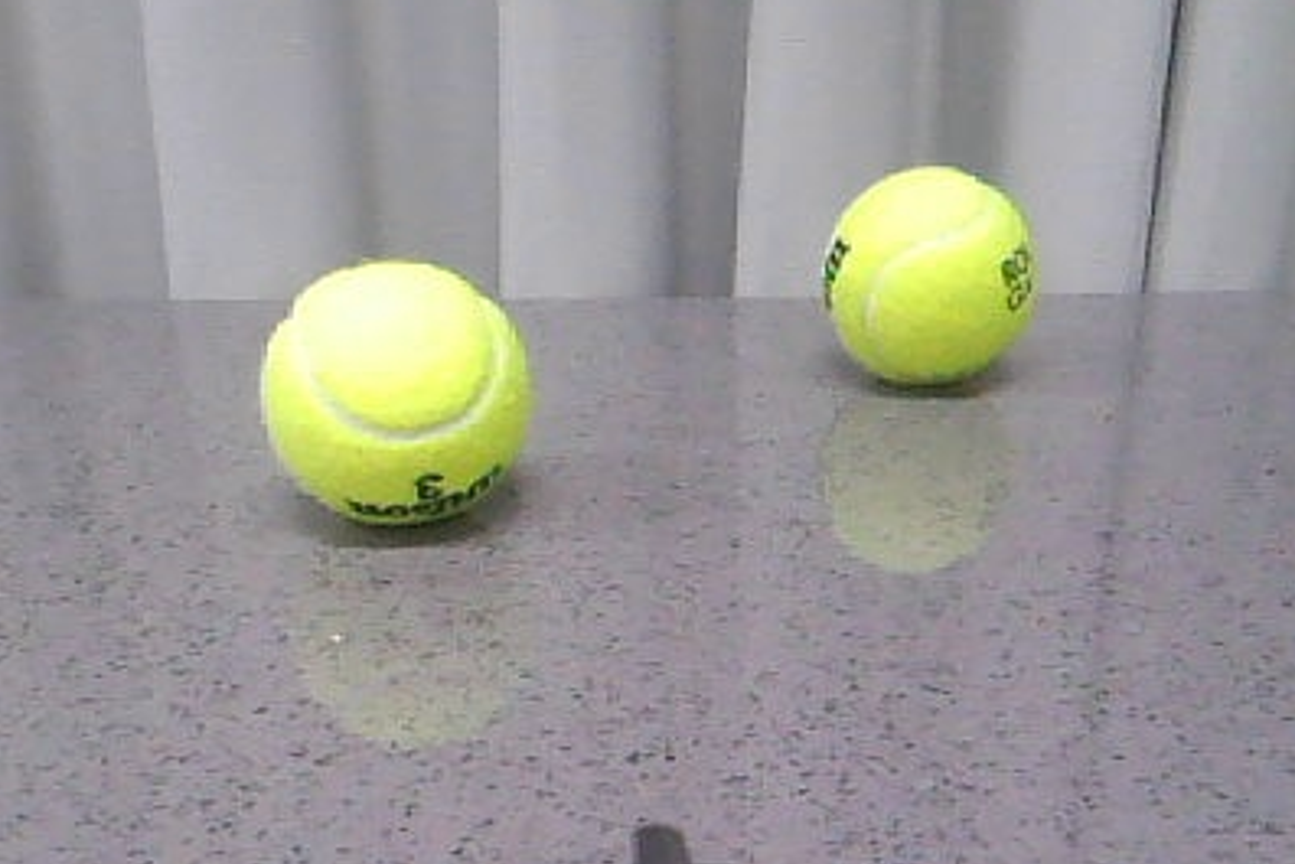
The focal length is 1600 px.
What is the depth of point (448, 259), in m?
0.655
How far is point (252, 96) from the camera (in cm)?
61.9
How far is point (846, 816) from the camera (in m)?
0.287
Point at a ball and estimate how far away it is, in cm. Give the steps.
Pixel: (396, 373)
Edge pixels: (262, 392), (530, 392)
Size in pixels = 530 − 262 = 268 px
True size ≈ 6.6 cm
Depth = focal length × true size ÷ size in pixels = 1600 × 6.6 ÷ 268 = 39.4 cm
